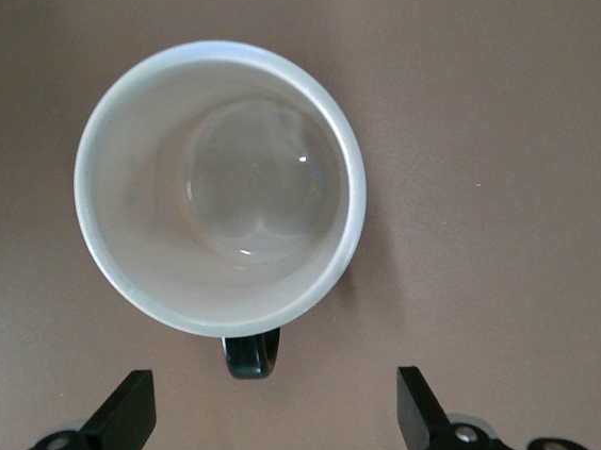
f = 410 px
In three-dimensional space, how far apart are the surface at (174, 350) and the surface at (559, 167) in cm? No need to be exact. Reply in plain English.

Looks like 23 cm.

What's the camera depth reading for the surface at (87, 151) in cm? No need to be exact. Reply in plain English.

About 14 cm from the camera.

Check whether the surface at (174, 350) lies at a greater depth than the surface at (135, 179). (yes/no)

Yes

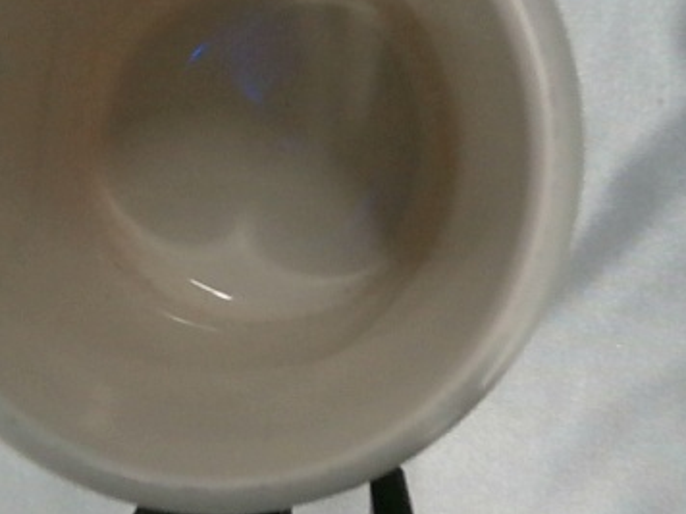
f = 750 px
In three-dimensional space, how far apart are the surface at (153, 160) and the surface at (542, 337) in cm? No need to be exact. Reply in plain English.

Looks like 10 cm.

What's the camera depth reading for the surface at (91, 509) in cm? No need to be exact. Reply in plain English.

About 19 cm from the camera.

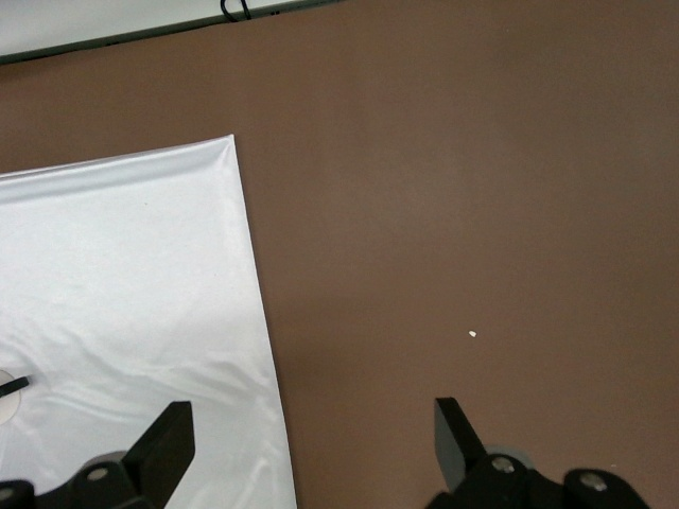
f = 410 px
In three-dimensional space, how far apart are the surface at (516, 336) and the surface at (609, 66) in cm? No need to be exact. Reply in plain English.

Looks like 43 cm.

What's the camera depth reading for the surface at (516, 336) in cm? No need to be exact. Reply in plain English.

About 62 cm from the camera.

